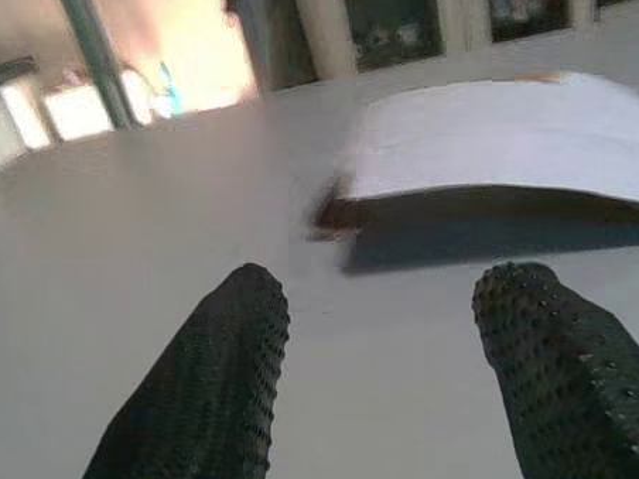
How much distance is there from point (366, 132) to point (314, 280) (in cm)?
9.6

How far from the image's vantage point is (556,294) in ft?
0.26

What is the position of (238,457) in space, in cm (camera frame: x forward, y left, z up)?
(6.8, 1.0, -2.6)

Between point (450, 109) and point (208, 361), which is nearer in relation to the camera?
point (208, 361)

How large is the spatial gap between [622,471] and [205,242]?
0.33 meters

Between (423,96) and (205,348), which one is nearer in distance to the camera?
(205,348)

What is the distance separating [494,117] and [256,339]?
0.26 meters

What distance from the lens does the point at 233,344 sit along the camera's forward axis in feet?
0.25

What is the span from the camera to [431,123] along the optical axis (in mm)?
315

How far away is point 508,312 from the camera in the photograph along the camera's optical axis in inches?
3.52

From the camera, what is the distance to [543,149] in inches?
10.69

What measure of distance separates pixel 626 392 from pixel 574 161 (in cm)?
22.2

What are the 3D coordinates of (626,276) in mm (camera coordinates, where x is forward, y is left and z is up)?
(236, -128, -15)

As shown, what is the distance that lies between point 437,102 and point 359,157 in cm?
6.9

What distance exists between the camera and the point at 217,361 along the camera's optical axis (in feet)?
0.23

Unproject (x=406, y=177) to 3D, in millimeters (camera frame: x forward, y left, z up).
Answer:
(271, -41, 29)

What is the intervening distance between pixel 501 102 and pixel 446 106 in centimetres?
3.1

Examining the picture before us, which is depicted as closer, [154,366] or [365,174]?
[154,366]

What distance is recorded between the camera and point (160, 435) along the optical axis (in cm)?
6.2

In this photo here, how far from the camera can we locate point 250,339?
0.08 metres

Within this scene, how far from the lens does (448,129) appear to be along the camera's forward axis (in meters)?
0.30
